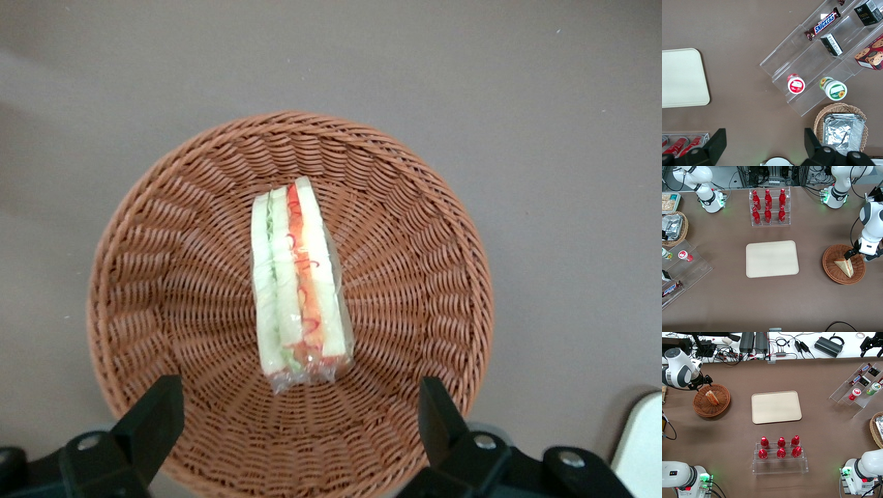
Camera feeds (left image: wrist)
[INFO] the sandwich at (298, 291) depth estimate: 23.5 cm
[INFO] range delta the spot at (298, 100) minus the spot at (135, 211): 5.7 cm
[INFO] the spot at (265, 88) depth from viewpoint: 33.7 cm
